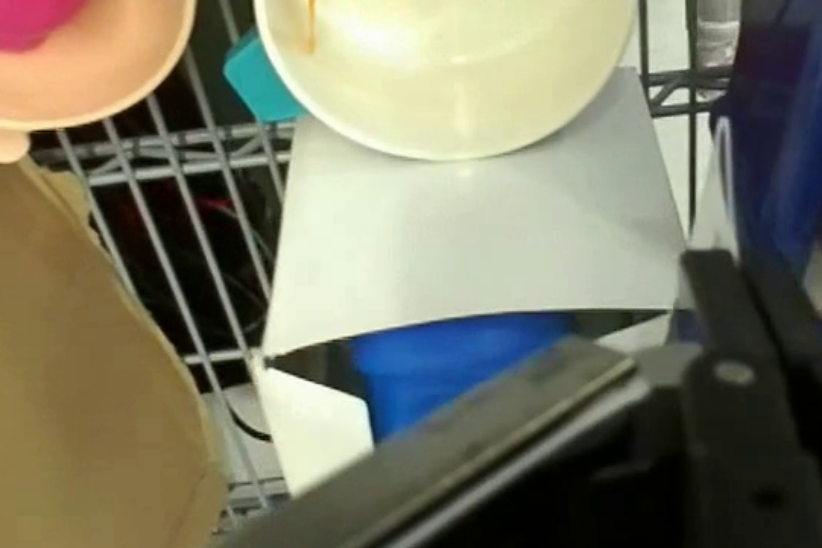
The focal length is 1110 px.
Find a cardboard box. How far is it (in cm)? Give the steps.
Location: (534, 229)
Edge pixels: (269, 314), (671, 199)
Size in the image = sqrt((671 - 269)^2 + (314 - 199)^2) = 418 px
Physical size ≈ 14.1 cm
Distance = focal length * physical size / size in the image = 1110 * 14.1 / 418 = 37.4 cm
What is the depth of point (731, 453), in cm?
10.2
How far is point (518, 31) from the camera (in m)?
0.42
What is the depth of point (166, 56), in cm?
37.6
